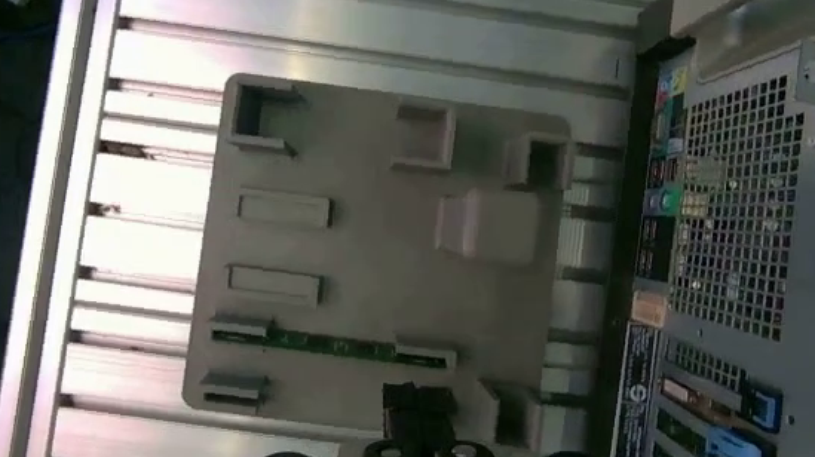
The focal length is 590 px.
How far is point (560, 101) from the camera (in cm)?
37.5
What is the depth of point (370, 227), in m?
0.360
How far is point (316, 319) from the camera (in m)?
0.357
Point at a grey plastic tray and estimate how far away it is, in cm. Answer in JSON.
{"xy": [383, 226], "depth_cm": 36.0}
